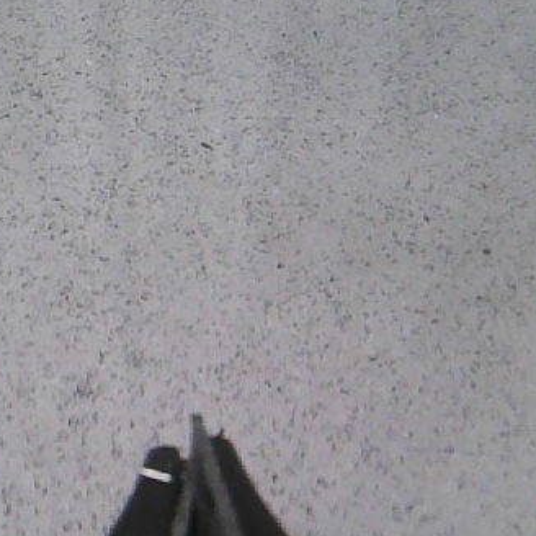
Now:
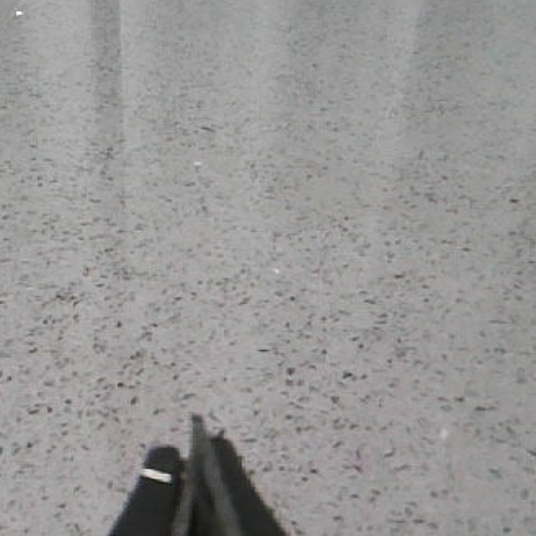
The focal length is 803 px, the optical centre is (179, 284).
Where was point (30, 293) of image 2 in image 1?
[54, 388]
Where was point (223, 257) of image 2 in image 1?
[220, 337]
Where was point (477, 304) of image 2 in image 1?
[437, 395]
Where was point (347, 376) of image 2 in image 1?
[320, 486]
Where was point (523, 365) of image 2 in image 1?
[466, 469]
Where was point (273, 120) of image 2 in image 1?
[270, 129]
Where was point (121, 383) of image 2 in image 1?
hidden
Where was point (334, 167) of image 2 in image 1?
[324, 204]
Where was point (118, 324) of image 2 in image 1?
[131, 426]
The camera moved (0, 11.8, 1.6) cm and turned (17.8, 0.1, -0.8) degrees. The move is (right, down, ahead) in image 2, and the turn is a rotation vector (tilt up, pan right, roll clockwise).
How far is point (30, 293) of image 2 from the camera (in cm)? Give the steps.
Same point in image 1: (54, 388)
Lens distortion: small
Without the rotation = (54, 388) rotated by (-17.8, -0.1, 0.8) degrees = (37, 660)
Shift in y = 660 - 293 = 367 px
Pixels from centre = 660 - 284 = 376 px
Depth = (focal length * move down - pixels from centre * move ahead) / shift = (803 * 11.8 - 376 * 1.6) / 367 = (9475.4 - 601.6) / 367 = 8873.8 / 367 = 24.2 cm
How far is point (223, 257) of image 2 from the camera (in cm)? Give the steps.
Same point in image 1: (220, 337)
Lens distortion: small
Without the rotation = (220, 337) rotated by (-17.8, -0.1, 0.8) degrees = (219, 602)
Shift in y = 602 - 257 = 345 px
Pixels from centre = 602 - 284 = 318 px
Depth = (focal length * move down - pixels from centre * move ahead) / shift = (803 * 11.8 - 318 * 1.6) / 345 = (9475.4 - 508.8) / 345 = 8966.6 / 345 = 26.0 cm
